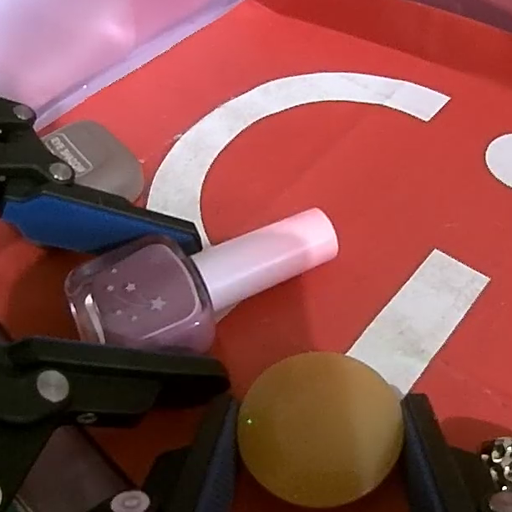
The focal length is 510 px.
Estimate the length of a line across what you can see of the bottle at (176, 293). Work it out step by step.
True size ≈ 6.6 cm
Edges: (72, 312), (302, 272)
Size in pixels = √((302 − 72)² + (312 − 272)²) = 233 px
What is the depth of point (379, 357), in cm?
14.0
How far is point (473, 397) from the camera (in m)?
0.131
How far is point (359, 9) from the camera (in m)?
0.217
